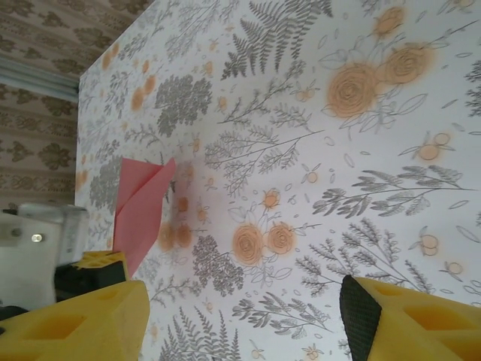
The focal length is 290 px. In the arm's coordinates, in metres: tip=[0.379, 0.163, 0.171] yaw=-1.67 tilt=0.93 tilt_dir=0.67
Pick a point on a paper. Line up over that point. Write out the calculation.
Paper: pixel (144, 182)
Where the gripper would land: (397, 255)
Error right in the image: about -0.229 m
Error up in the image: about 0.076 m
Image right, in the arm's axes = (cos(yaw), sin(yaw)) = (cos(-1.67), sin(-1.67)) = (-0.099, -0.995)
Image up, in the arm's axes = (-sin(yaw), cos(yaw)) = (0.995, -0.099)
Move = error right * image right + error up * image up = -0.229 * (-0.099, -0.995) + 0.076 * (0.995, -0.099) = (0.098, 0.220) m
New position = tip + move = (0.379, 0.163) + (0.098, 0.220) = (0.477, 0.383) m
Length of the move = sqrt(0.098^2 + 0.220^2) = 0.241 m
Lined up before the move (within 0.02 m)? 0.241 >= 0.02, so no
